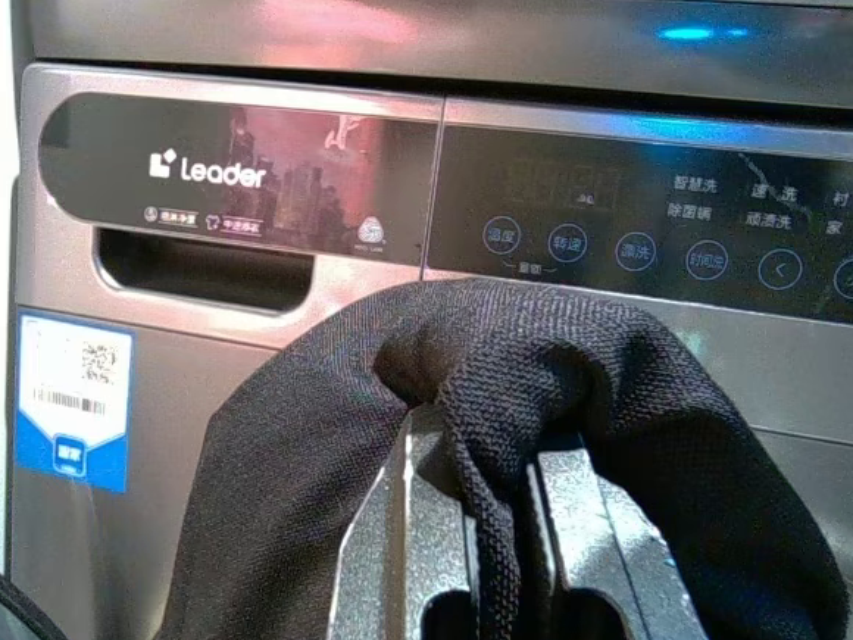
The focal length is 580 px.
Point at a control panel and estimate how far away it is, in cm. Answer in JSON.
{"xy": [653, 218], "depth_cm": 20.6}
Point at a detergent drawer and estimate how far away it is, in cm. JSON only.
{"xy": [205, 268], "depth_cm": 26.0}
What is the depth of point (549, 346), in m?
0.090
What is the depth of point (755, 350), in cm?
20.6
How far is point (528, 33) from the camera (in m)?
0.203
